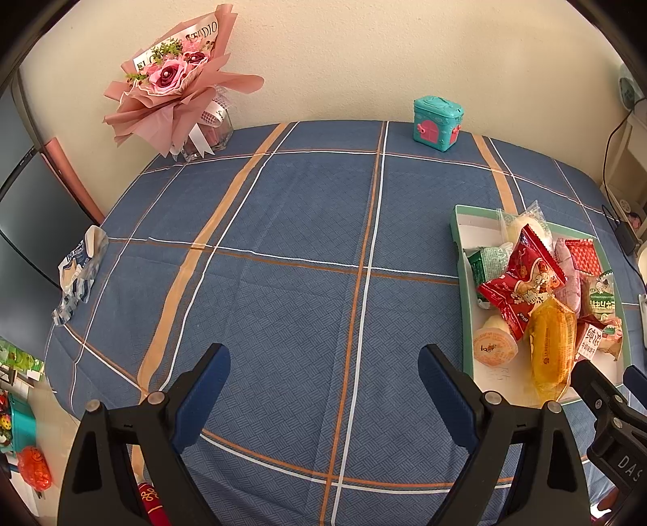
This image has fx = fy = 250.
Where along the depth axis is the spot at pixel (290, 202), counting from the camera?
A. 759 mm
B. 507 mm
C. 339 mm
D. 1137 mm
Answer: C
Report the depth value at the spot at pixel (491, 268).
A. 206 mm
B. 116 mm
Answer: A
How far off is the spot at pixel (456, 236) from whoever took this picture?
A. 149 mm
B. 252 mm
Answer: B
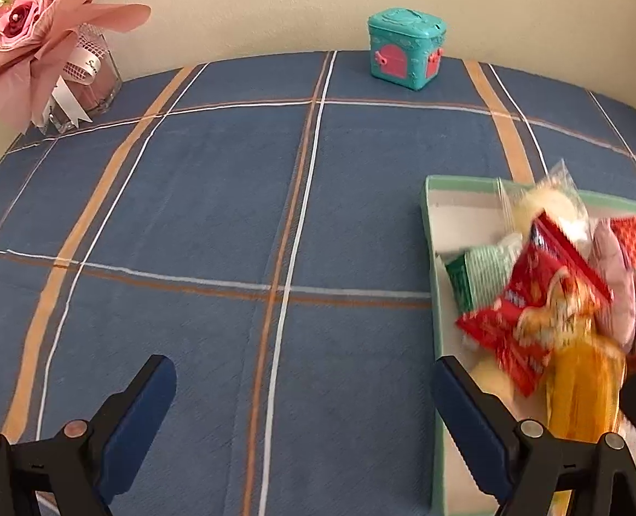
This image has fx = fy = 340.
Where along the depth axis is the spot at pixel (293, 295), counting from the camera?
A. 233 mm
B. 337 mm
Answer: A
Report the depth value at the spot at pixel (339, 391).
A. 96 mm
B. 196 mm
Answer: B
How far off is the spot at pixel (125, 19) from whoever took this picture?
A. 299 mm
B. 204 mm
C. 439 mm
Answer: A
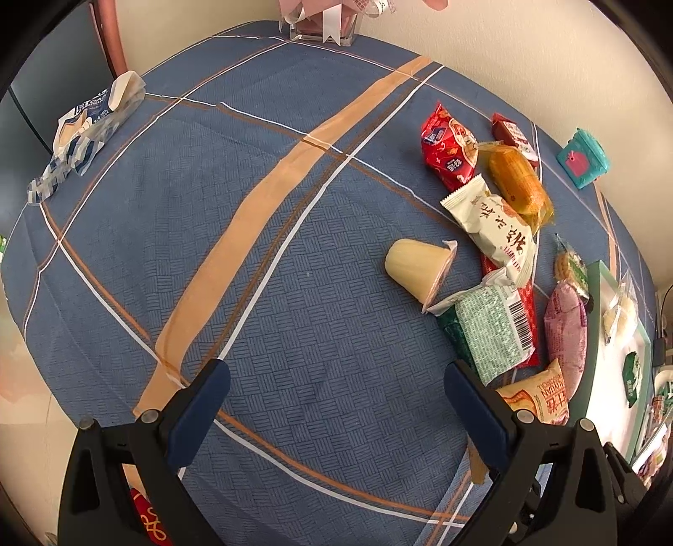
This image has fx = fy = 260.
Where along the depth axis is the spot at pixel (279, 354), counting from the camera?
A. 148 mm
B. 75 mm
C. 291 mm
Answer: A
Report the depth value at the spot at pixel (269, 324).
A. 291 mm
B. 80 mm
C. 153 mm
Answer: C
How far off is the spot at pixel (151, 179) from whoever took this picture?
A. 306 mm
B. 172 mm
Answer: B
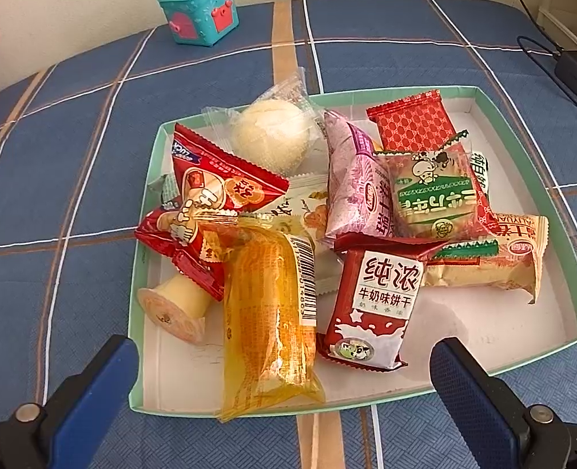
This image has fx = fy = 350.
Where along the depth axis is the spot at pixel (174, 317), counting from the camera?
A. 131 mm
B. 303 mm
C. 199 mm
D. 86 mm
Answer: C
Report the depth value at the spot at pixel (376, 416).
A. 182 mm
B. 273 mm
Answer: A
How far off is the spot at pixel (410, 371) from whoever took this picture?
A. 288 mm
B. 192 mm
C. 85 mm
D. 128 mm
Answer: B
